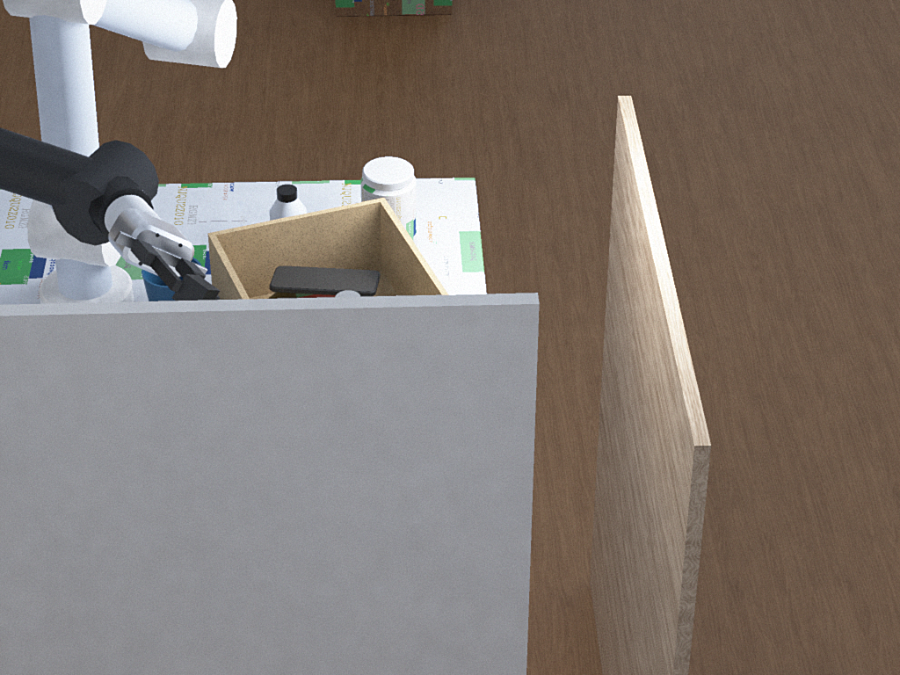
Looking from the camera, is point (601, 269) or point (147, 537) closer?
point (147, 537)

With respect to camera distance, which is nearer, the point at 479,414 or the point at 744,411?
the point at 479,414

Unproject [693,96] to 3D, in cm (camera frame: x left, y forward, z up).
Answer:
(-61.5, 518.2, 60.9)

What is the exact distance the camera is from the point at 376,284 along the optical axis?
284.3 cm

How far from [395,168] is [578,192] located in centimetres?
189.6

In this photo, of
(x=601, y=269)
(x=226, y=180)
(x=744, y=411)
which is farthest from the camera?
(x=226, y=180)

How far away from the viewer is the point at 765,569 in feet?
12.36

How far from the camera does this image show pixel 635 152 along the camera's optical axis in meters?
3.00

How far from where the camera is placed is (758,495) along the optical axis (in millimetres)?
3936

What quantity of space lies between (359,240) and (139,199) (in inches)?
20.86

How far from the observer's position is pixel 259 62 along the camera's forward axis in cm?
531.7

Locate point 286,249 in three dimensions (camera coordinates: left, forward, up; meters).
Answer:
(0.231, 2.907, 0.125)

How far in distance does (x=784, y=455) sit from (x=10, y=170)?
2001mm

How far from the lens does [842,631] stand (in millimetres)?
3637

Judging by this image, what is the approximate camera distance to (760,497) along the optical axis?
393.2 cm

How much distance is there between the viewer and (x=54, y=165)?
2.49 m

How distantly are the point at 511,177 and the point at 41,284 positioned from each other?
211.5 centimetres
